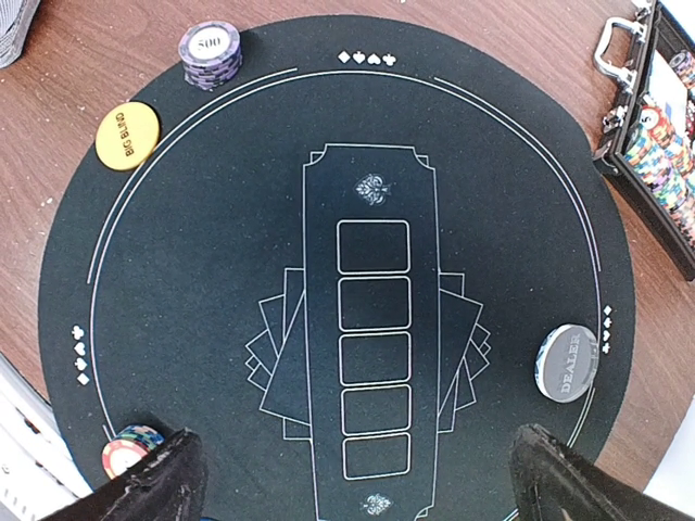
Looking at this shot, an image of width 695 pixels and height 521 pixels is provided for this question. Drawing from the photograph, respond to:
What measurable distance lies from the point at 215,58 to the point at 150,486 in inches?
8.87

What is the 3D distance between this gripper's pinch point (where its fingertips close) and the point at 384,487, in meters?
0.172

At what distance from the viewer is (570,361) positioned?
0.791ft

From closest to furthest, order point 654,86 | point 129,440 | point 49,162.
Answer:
point 129,440 → point 49,162 → point 654,86

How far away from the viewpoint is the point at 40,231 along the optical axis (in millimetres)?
198

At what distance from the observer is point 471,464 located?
0.771ft

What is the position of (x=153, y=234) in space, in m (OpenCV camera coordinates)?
(-0.126, -0.014, 0.210)

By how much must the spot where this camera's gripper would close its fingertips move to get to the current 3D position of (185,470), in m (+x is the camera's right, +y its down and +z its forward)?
(-0.048, 0.004, -0.009)

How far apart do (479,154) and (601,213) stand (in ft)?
0.406

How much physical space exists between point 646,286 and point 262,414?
345 mm

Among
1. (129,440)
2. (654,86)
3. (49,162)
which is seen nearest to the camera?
(129,440)

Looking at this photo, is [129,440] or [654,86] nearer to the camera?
[129,440]

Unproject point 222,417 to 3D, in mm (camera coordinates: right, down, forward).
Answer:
(-84, 103, 211)

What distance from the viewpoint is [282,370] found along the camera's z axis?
0.219 metres

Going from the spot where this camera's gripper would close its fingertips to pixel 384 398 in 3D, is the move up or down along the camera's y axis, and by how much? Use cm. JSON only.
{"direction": "down", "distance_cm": 3.7}

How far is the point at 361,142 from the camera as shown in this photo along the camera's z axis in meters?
0.232

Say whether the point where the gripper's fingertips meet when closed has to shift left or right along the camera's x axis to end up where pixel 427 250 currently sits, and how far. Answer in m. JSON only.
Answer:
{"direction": "right", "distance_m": 0.046}

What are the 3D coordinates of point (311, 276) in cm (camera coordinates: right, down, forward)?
(-2.5, 1.2, 22.4)

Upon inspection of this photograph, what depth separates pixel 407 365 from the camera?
23.1 cm

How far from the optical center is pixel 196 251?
0.214 meters

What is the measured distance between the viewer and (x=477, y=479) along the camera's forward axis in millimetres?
235

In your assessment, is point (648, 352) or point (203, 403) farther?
point (648, 352)

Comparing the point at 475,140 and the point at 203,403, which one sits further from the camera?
the point at 475,140

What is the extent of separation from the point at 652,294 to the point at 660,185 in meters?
0.106

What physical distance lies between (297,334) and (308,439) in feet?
0.233

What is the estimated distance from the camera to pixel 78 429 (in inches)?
7.63

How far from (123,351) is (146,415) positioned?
0.149 ft
